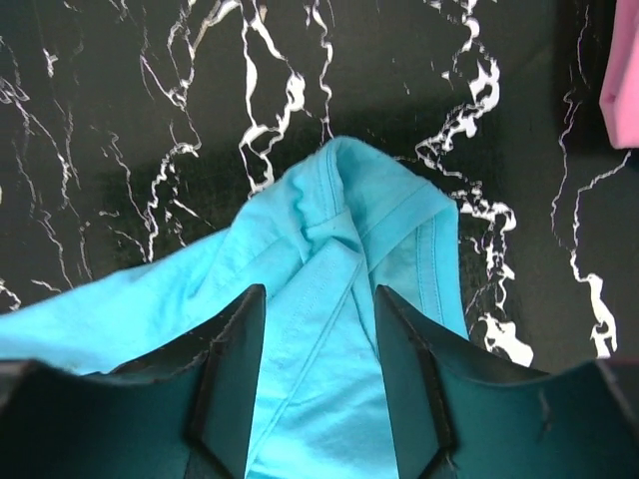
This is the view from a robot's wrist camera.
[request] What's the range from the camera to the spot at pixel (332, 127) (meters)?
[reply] 0.227
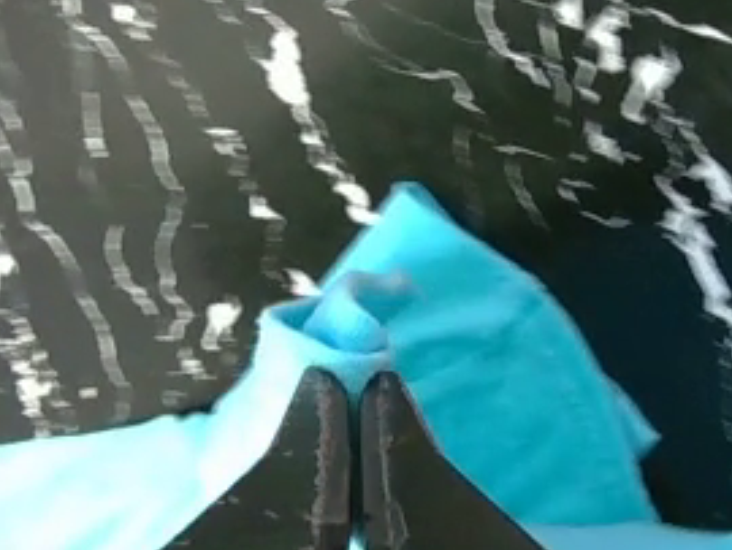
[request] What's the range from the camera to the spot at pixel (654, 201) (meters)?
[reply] 0.333
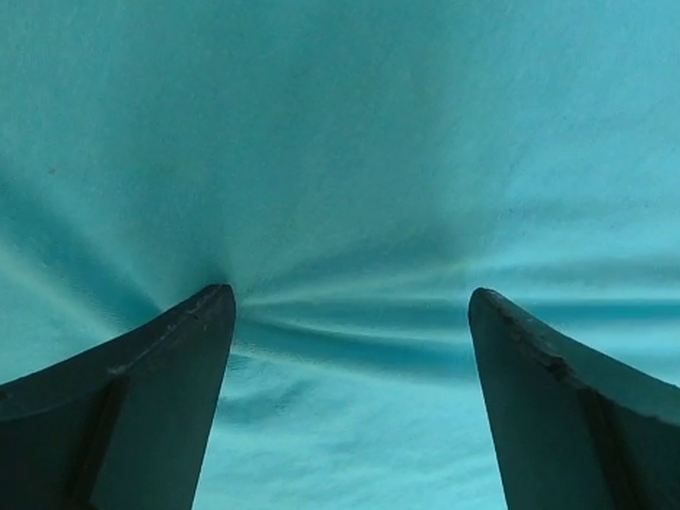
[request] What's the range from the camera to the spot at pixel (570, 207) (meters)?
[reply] 0.161
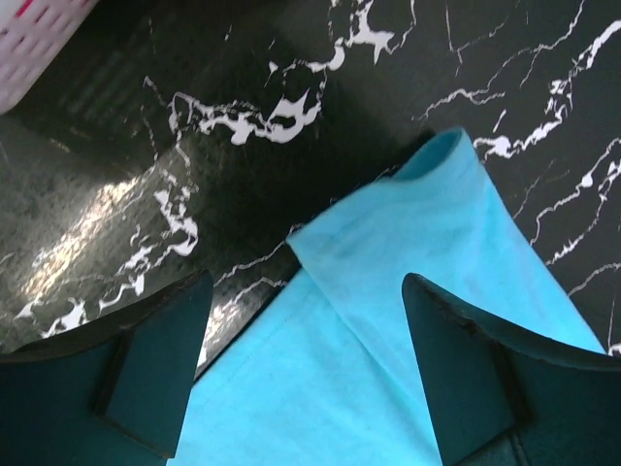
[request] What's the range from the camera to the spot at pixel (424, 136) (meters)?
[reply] 0.181
